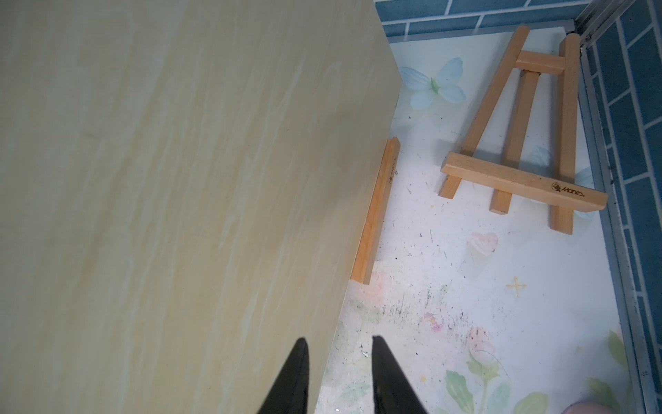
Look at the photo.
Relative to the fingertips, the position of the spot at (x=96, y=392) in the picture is lower.
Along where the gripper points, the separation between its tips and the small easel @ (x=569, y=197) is 215 mm.
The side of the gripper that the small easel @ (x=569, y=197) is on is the right.
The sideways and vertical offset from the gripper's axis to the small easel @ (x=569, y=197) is 298 mm right and 26 mm down.
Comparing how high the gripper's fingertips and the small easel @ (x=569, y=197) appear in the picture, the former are lower.
